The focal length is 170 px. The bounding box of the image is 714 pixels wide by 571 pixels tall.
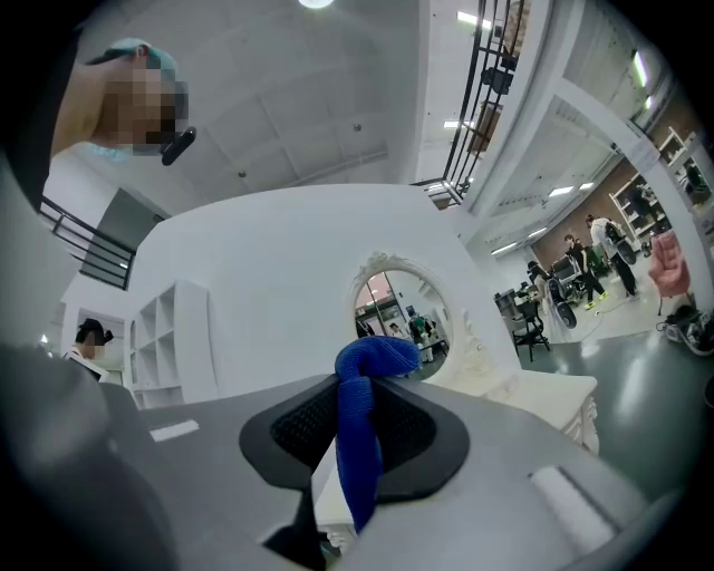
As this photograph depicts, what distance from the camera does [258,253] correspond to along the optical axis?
0.996m

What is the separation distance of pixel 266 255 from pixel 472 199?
3321 millimetres

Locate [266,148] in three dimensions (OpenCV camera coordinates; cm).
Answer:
(-213.9, -333.4, 303.0)

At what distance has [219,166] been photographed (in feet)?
9.340

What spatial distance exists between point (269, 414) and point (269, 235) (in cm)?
119.1

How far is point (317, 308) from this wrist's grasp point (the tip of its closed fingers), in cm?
74.8

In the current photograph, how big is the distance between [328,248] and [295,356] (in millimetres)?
603

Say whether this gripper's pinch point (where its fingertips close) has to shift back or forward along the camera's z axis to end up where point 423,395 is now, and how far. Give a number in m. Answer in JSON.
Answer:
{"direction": "back", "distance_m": 0.038}

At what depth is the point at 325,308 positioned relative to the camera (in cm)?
82.3

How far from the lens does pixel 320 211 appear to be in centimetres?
103.4

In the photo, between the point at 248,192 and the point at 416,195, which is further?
the point at 248,192

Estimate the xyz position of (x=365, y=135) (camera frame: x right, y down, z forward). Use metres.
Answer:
(0.232, -3.931, 3.424)

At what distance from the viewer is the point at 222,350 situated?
2.735ft

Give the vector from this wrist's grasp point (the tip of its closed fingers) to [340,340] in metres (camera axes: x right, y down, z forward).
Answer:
(-0.065, 0.188, 0.661)

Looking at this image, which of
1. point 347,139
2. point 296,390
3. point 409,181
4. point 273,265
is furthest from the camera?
point 409,181

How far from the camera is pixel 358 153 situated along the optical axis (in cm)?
386.0

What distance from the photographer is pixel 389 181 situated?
4.697m

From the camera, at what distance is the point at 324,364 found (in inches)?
29.33

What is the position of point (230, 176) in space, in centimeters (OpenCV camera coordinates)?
(-314.2, -281.2, 316.3)

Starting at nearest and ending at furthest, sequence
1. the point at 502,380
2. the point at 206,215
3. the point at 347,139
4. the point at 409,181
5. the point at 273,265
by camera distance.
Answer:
the point at 502,380 → the point at 273,265 → the point at 206,215 → the point at 347,139 → the point at 409,181

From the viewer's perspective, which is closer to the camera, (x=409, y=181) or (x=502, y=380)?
(x=502, y=380)

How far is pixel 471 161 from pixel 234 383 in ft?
14.237

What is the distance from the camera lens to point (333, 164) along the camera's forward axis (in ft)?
13.043

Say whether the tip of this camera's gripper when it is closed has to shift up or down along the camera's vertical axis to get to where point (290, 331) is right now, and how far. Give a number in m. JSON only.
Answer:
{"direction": "down", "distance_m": 0.164}

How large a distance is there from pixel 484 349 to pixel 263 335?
1.101m

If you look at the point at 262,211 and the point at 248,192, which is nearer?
the point at 262,211

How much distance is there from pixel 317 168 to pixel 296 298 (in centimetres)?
458.5
